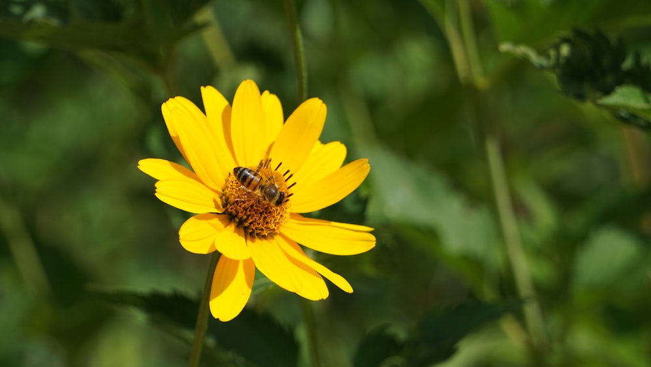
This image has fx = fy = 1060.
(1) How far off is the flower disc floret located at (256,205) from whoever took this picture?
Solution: about 9.8 inches
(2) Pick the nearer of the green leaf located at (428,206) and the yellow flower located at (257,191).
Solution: the yellow flower
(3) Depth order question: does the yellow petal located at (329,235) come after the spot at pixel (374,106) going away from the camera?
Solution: no
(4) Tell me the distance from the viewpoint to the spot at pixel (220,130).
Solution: about 9.7 inches
